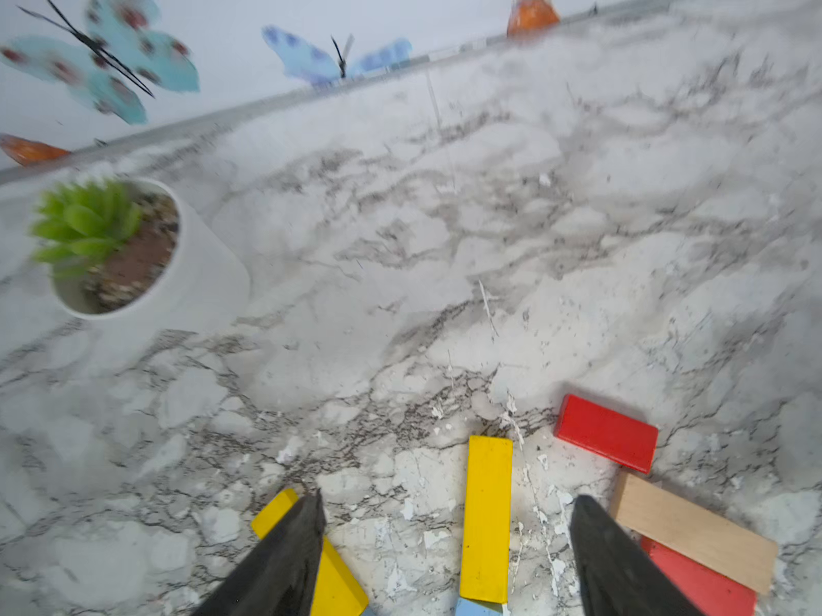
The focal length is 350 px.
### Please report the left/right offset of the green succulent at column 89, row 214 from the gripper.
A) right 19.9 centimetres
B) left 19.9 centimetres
B

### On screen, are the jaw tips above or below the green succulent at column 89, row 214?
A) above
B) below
B

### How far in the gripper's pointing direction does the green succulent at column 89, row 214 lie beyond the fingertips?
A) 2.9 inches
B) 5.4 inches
B

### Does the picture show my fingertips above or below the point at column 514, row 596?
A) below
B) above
B

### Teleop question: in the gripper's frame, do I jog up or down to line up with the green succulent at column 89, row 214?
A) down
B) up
B

